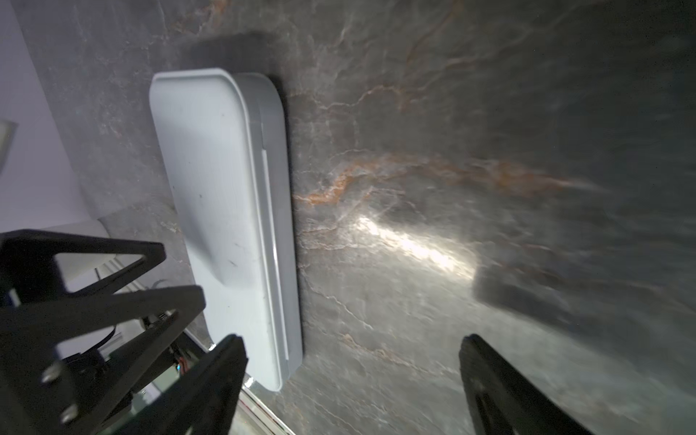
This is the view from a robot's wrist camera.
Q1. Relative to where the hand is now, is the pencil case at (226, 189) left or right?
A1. left

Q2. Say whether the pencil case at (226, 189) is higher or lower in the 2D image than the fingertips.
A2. higher

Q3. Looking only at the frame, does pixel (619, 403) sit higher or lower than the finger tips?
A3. lower

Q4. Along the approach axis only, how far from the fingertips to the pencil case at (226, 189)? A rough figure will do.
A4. 0.06 m

